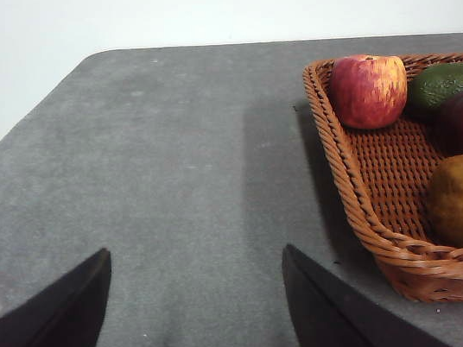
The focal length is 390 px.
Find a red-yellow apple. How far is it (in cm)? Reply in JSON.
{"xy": [367, 96], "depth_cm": 35.5}
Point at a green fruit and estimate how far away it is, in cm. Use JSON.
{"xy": [440, 81], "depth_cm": 36.4}
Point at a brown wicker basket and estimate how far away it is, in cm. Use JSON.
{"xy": [383, 167], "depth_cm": 33.5}
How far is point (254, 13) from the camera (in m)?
0.679
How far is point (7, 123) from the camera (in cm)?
81.5
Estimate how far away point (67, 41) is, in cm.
72.2
